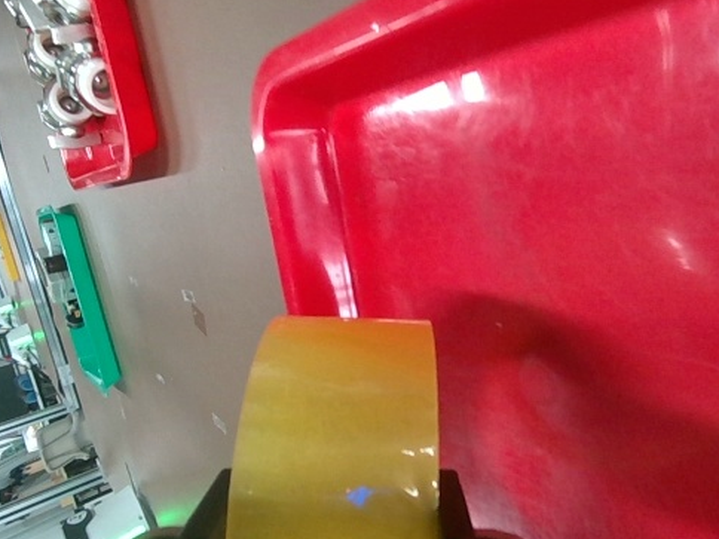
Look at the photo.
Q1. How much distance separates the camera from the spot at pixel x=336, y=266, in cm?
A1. 28.4 centimeters

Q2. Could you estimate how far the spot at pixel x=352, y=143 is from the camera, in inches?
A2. 10.2 inches

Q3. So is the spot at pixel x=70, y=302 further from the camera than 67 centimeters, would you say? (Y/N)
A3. Y

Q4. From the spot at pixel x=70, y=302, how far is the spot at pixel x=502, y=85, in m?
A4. 1.066 meters

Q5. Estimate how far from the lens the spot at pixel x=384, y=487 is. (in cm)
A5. 12.9 centimeters

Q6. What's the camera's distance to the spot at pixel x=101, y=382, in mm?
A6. 1053 millimeters

